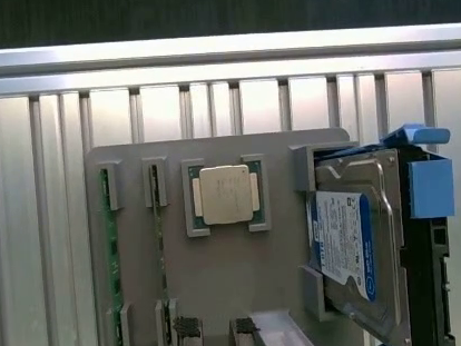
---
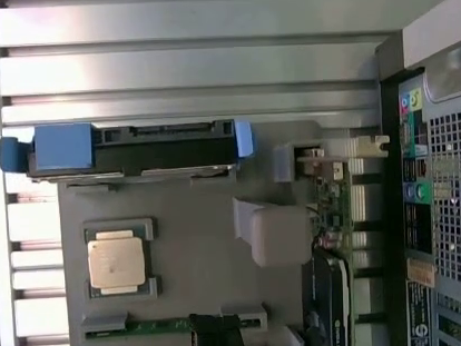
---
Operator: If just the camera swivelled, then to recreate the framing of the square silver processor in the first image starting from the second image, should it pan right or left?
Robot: left
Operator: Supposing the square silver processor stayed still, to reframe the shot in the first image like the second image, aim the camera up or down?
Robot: up
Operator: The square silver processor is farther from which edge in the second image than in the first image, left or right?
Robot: right
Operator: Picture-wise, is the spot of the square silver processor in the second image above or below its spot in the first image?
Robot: below
